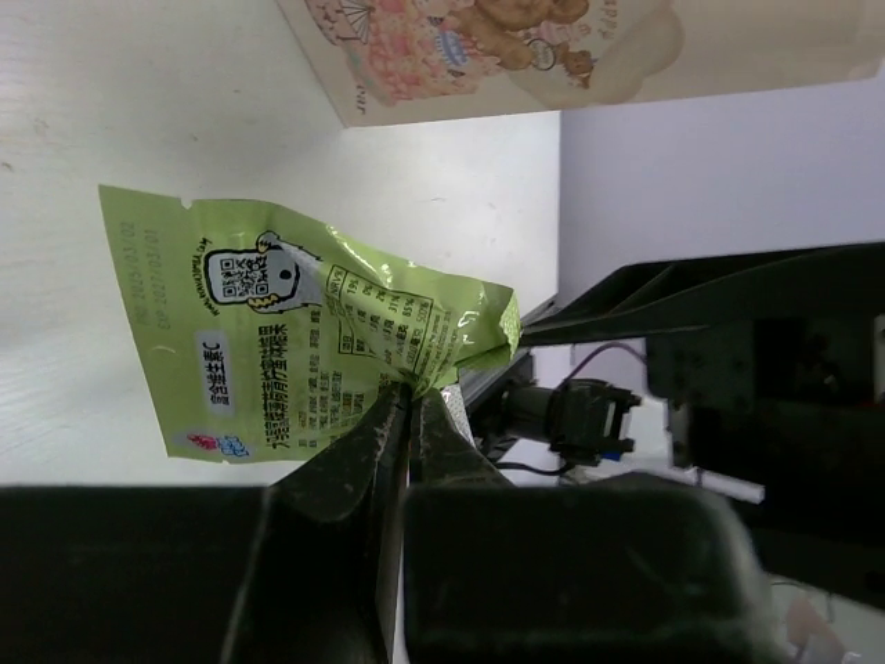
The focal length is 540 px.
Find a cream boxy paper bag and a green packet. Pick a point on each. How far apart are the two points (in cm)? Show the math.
Cream boxy paper bag: pixel (394, 61), depth ≈ 28.5 cm
Green packet: pixel (274, 324), depth ≈ 14.4 cm
Offset in the image plane ≈ 14.4 cm
Depth offset = 28.5 − 14.4 = 14.1 cm
Total distance = √(offset in the image plane² + depth offset²) = √(14.4² + 14.1²) = 20.2 cm
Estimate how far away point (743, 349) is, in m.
0.200
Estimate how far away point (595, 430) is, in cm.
54.3
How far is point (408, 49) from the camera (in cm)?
27.4
